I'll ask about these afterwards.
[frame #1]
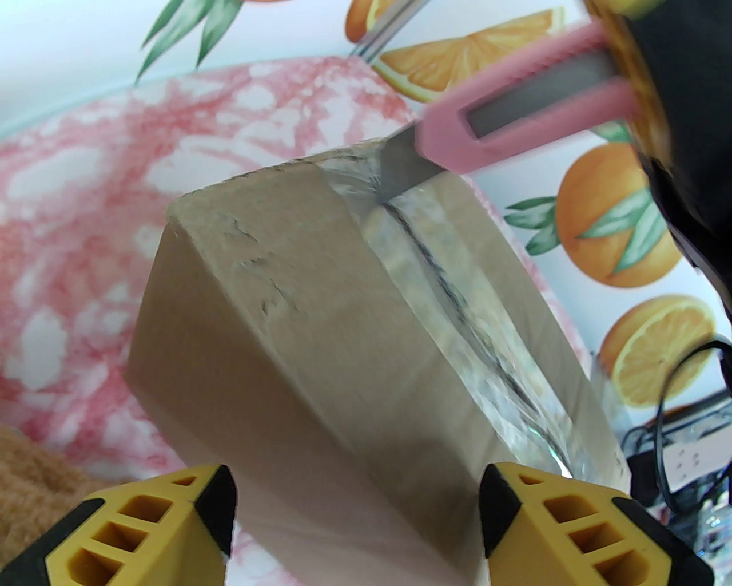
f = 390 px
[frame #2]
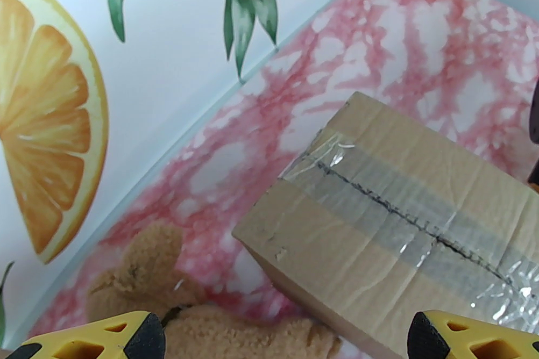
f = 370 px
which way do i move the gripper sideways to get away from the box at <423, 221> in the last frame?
left
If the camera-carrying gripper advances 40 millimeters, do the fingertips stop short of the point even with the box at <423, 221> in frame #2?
yes
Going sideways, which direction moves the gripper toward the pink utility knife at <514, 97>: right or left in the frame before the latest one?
right
